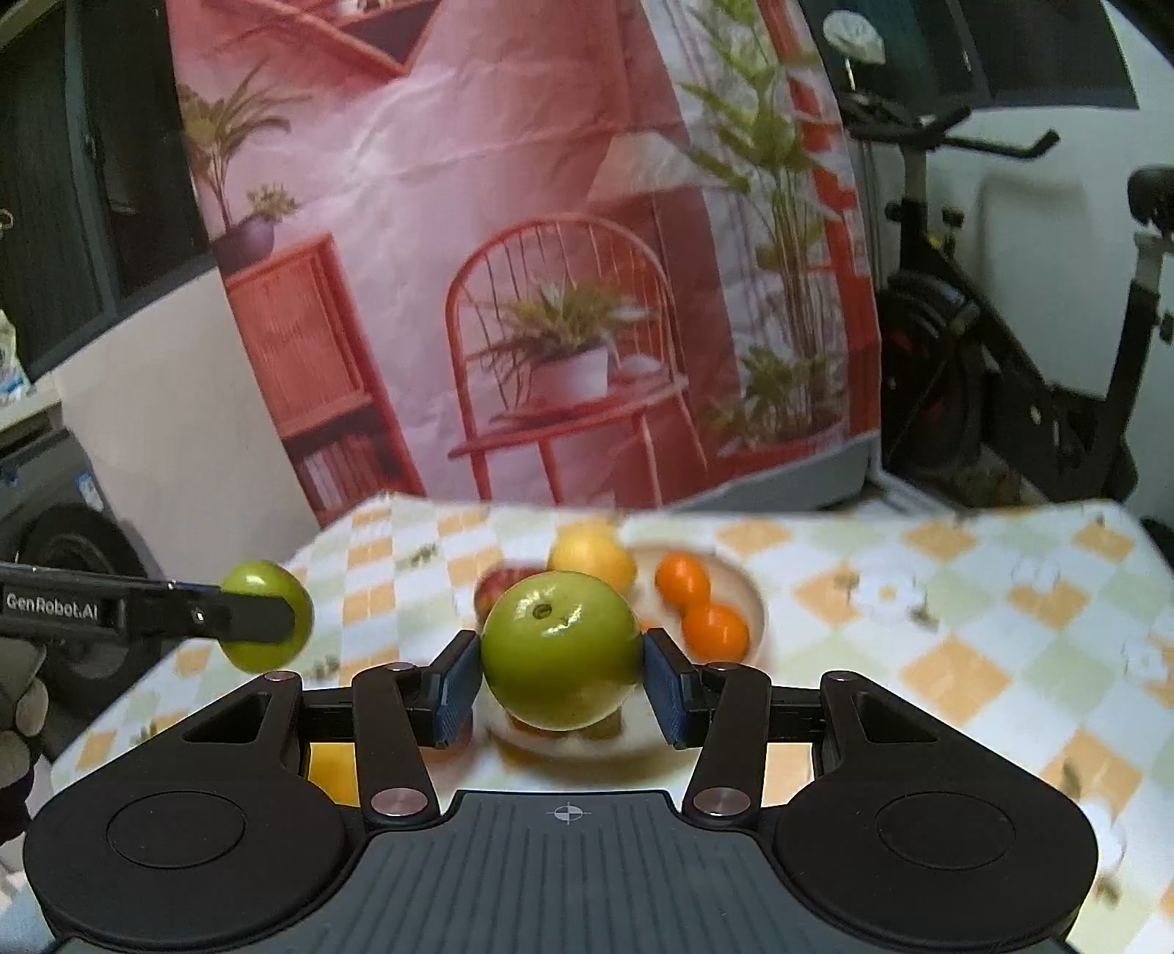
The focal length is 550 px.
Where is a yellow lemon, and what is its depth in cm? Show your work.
Pixel: (591, 553)
Edge pixels: (557, 539), (636, 566)
Span in the image = √((636 − 557)² + (566 − 539)²) = 83 px
Real span ≈ 5.9 cm
Depth = focal length × real span / span in the image = 550 × 5.9 / 83 = 39.1 cm
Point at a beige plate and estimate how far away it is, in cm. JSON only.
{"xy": [745, 599], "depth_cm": 33.4}
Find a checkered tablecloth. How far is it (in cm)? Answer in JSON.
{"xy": [990, 587], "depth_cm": 28.5}
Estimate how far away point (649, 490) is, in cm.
106.4
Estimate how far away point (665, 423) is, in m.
1.018
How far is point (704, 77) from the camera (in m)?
0.754
